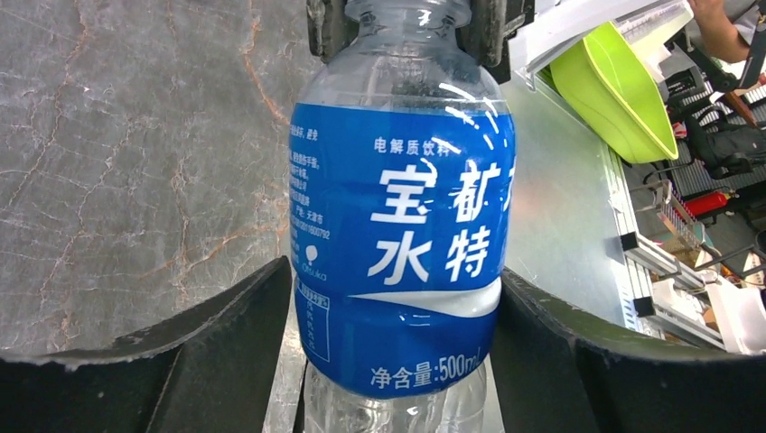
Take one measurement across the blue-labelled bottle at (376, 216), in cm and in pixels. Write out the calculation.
Actual size ≈ 5.2 cm
Opposite edges: (291, 216), (508, 216)
Size in pixels = 508 - 291 = 217 px
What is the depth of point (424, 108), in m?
0.080
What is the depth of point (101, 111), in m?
0.258
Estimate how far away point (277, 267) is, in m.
0.133
